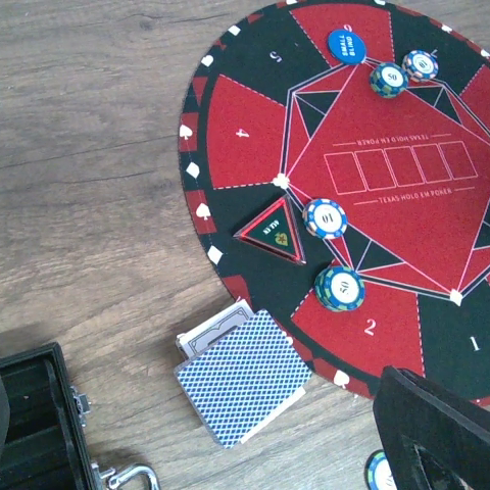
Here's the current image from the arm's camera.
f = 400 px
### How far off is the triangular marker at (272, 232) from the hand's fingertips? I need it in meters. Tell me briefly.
Roughly 0.29 m.

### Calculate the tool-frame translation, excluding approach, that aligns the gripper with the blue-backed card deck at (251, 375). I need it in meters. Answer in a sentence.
Move the gripper 0.05 m to the right and 0.14 m down.

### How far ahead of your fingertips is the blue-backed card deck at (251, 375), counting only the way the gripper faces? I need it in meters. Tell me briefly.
0.16 m from the fingertips.

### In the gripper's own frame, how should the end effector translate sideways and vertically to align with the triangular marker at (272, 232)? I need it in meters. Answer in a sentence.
The in-plane displacement from the gripper axis to the triangular marker at (272, 232) amounts to 0.08 m to the right and 0.07 m down.

